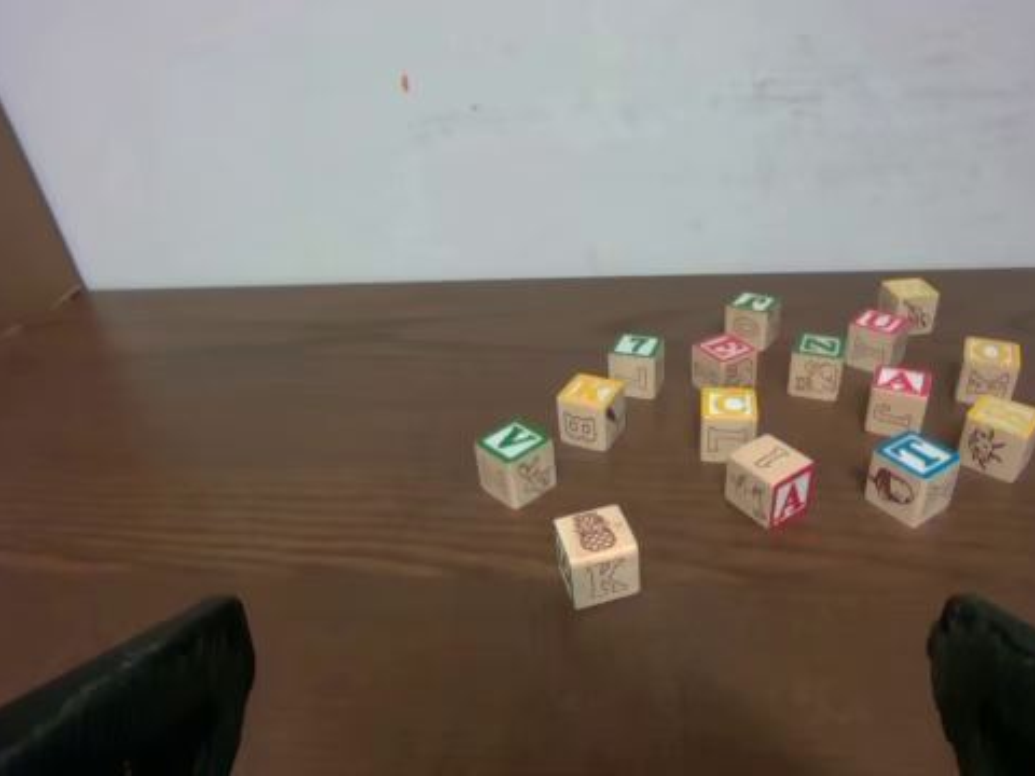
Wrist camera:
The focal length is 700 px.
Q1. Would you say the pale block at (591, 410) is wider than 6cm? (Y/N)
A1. N.

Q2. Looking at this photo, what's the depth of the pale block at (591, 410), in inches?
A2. 15

